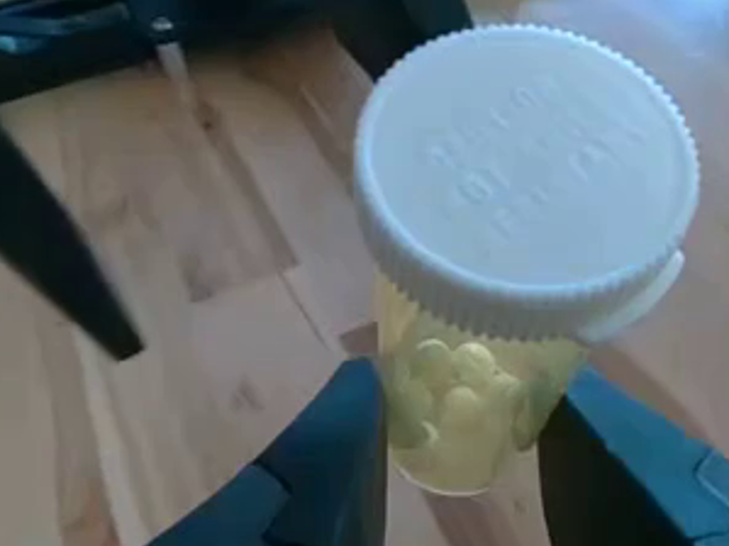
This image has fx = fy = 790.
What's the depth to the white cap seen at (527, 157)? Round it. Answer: 6cm
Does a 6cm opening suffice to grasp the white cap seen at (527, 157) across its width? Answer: Yes
